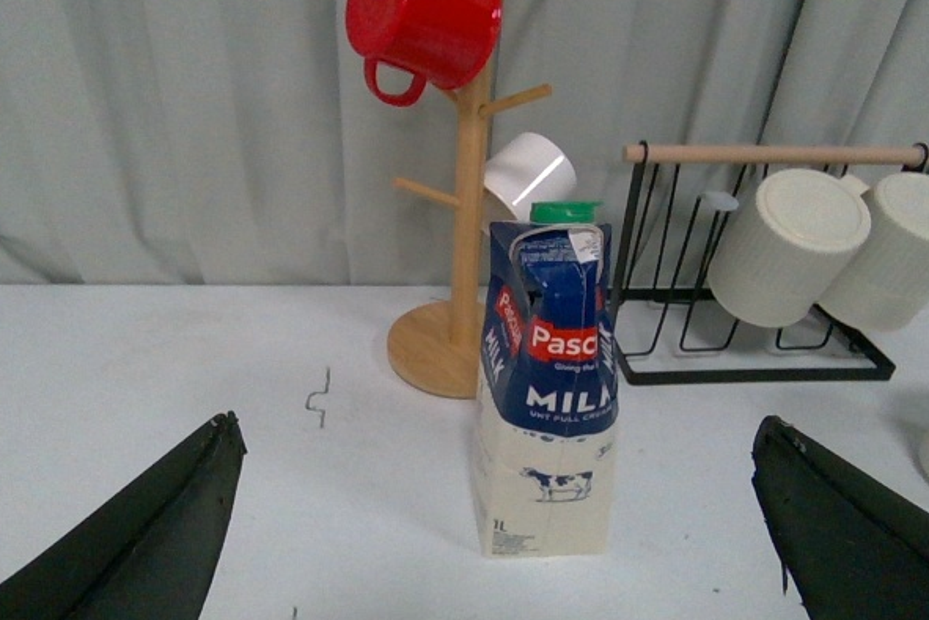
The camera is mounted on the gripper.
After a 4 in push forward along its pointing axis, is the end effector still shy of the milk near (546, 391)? Yes.
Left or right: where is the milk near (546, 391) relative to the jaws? The answer is right.
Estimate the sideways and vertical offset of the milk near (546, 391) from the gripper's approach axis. Shift 1.7 in right and 4.4 in down.
